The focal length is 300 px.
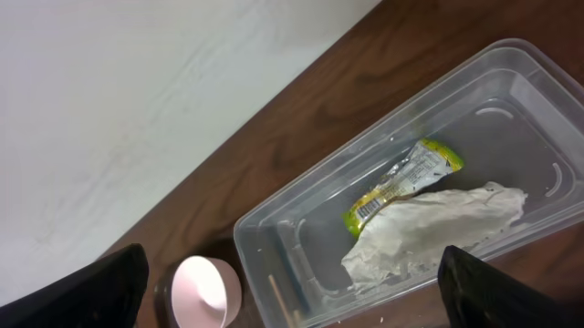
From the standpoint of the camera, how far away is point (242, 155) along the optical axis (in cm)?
47.9

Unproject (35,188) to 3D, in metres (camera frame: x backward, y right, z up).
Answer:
(-0.410, -0.355, -0.036)

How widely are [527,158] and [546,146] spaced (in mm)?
18

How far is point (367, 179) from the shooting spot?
1.173 feet

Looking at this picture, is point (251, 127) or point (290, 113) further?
point (251, 127)

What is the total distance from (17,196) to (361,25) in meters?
0.527

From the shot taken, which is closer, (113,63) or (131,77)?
(113,63)

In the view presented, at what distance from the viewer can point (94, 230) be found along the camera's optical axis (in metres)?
0.584

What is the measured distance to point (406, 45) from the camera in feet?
1.151

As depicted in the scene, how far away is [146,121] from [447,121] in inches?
14.31

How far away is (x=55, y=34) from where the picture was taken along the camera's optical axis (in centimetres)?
25.5

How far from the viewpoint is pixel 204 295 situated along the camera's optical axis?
1.558 feet

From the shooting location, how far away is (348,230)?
0.365 meters

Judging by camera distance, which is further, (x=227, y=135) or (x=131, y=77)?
(x=227, y=135)

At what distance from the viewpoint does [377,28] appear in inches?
14.70

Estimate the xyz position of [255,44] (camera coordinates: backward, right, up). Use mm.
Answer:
(-354, -40, 142)

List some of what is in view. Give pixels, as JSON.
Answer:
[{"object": "clear plastic rectangular tub", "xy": [511, 118]}]

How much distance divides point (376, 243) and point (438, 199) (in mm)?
76
